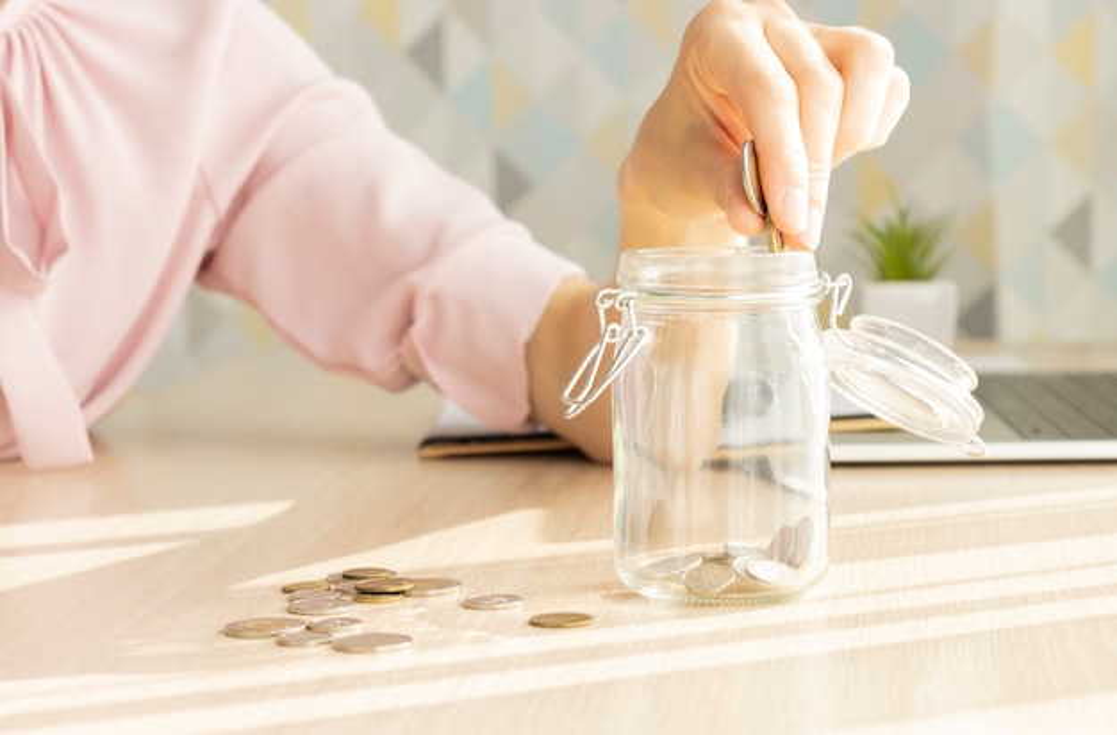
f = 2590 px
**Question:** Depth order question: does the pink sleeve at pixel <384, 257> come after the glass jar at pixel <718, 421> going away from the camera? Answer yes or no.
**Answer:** yes

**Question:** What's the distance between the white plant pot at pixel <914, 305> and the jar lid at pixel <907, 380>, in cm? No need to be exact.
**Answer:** approx. 90 cm

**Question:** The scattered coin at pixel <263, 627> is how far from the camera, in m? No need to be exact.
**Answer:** approx. 0.83 m

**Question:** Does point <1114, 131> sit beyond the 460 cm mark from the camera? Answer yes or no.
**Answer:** no

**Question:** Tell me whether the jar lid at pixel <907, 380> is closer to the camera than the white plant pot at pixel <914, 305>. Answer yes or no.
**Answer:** yes

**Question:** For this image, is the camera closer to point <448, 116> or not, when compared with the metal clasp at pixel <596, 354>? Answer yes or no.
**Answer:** no

